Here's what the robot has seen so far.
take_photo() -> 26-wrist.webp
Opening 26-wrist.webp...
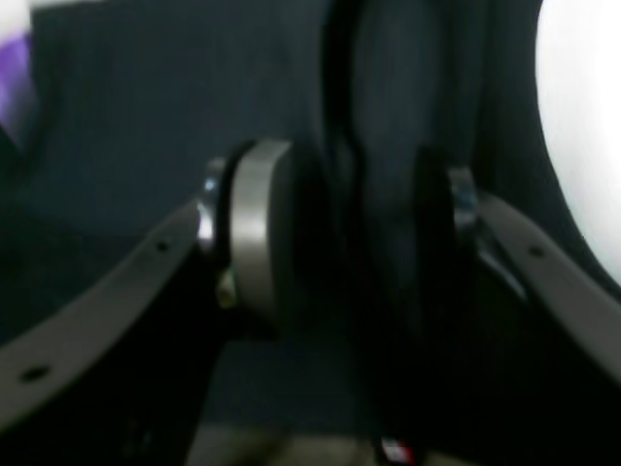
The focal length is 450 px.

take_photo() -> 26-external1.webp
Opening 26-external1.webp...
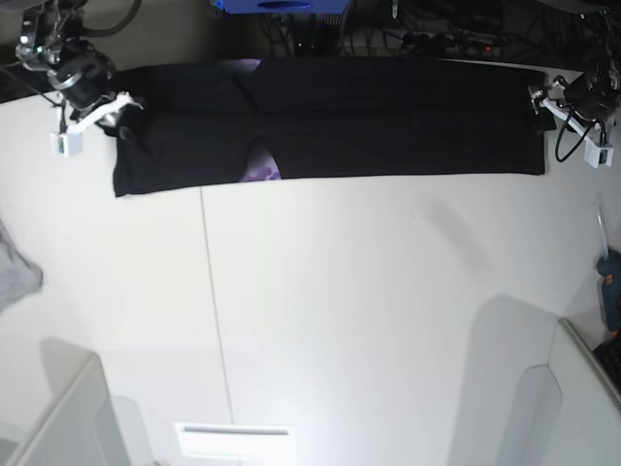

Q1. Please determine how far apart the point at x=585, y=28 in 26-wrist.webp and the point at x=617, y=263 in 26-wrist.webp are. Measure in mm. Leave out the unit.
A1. 86

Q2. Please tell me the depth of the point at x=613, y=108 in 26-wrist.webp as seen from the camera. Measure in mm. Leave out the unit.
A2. 151

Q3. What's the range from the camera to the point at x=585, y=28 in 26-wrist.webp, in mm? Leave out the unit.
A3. 152

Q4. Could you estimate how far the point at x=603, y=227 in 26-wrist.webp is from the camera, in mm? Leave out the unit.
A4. 156

